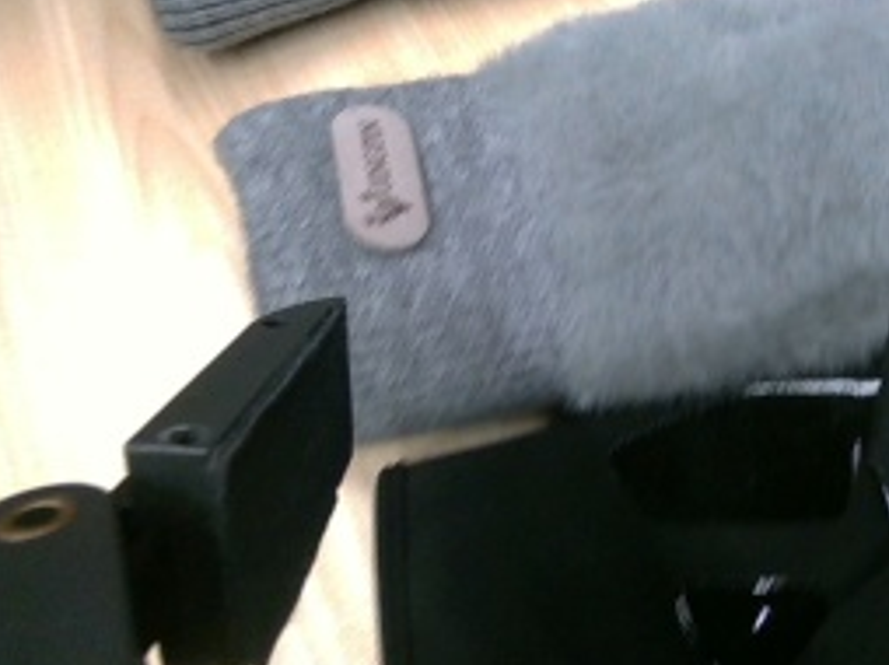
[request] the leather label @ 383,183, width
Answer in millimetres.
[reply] 16 millimetres
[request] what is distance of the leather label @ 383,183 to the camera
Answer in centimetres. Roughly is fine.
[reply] 15 centimetres
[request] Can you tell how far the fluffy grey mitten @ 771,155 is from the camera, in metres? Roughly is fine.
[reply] 0.16 metres
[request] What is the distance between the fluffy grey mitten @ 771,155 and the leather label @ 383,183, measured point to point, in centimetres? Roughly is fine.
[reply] 8 centimetres
